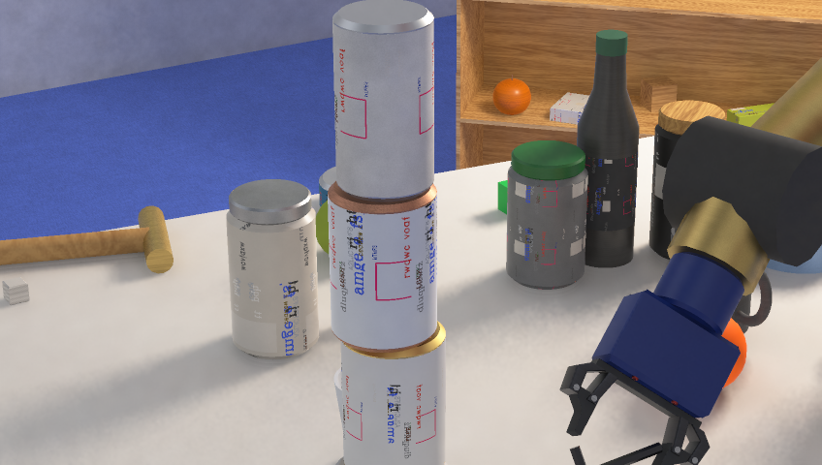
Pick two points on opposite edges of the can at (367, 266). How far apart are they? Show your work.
True span ≈ 7.2 cm
Opposite edges: (330, 266), (436, 266)
Apparent span = 436 - 330 = 106 px
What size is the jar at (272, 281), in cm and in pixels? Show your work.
True span ≈ 15.9 cm
Opposite edges: (269, 179), (275, 358)
Apparent span = √((275 - 269)² + (358 - 179)²) = 179 px
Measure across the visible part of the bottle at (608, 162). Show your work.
True span ≈ 23.6 cm
Opposite edges: (608, 30), (608, 267)
Apparent span = 267 - 30 = 237 px
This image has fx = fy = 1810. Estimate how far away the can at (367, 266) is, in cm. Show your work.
Depth = focal length · true span / apparent span = 1810 · 7.2 / 106 = 122.9 cm
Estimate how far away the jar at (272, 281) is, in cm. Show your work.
Depth = focal length · true span / apparent span = 1810 · 15.9 / 179 = 160.8 cm
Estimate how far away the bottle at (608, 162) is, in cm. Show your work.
Depth = focal length · true span / apparent span = 1810 · 23.6 / 237 = 180.2 cm
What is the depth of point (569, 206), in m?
1.706
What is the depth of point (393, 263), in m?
1.208
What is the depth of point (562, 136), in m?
3.644
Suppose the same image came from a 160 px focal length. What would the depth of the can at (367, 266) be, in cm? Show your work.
Depth = focal length · true span / apparent span = 160 · 7.2 / 106 = 10.9 cm
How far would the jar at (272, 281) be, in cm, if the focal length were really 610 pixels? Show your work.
Depth = focal length · true span / apparent span = 610 · 15.9 / 179 = 54.2 cm
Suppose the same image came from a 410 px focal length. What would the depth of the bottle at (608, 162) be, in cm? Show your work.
Depth = focal length · true span / apparent span = 410 · 23.6 / 237 = 40.8 cm
